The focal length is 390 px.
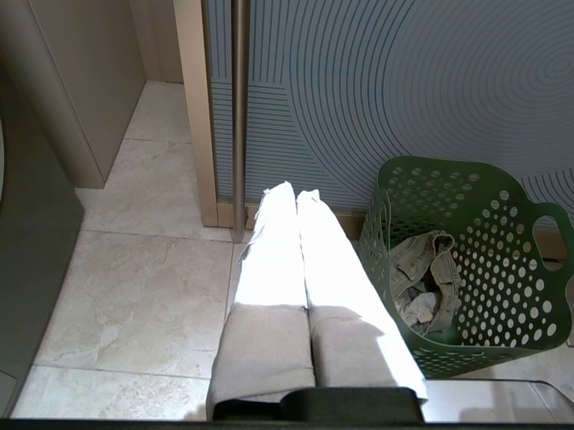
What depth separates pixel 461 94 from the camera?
26.71 inches

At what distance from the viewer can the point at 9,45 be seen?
27.42 inches

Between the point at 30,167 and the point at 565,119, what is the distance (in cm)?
100.5

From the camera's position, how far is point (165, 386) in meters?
0.810

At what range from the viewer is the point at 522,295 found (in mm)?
725

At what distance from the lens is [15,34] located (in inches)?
26.92

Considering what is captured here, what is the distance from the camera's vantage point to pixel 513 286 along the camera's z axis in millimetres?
753

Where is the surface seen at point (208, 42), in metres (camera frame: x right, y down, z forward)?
(-0.125, -0.276, 0.610)

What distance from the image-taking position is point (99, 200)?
1076mm

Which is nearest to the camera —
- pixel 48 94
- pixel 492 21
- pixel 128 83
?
pixel 492 21

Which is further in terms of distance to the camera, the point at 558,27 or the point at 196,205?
the point at 196,205

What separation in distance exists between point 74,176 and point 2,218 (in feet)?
1.228

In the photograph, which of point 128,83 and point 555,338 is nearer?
point 555,338

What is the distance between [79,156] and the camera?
970 millimetres

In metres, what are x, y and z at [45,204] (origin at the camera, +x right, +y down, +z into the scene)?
(-0.540, -0.024, 0.824)

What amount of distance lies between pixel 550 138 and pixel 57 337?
1103 mm

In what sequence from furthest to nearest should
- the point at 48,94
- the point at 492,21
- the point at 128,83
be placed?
the point at 128,83
the point at 48,94
the point at 492,21

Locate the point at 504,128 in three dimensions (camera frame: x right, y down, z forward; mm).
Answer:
(396, -159, 738)

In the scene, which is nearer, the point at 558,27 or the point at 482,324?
the point at 558,27

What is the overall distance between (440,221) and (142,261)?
0.747m

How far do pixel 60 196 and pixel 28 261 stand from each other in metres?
0.185

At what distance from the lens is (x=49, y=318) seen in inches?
33.75

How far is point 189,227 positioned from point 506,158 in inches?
29.92
